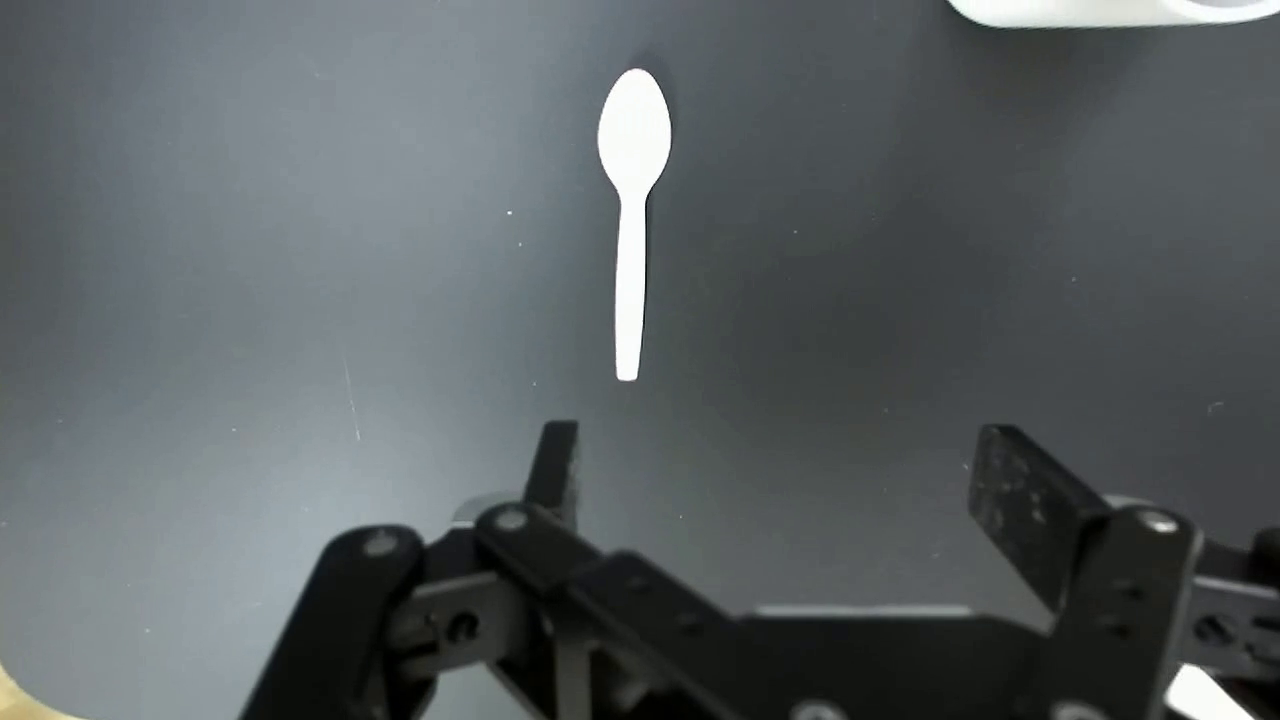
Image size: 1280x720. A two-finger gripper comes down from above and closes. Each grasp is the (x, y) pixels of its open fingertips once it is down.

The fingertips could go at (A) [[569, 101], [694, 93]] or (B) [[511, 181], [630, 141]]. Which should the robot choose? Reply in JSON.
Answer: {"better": "A", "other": "finger_hits_object"}

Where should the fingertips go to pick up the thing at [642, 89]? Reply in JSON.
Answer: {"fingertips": [[551, 146], [717, 147]]}

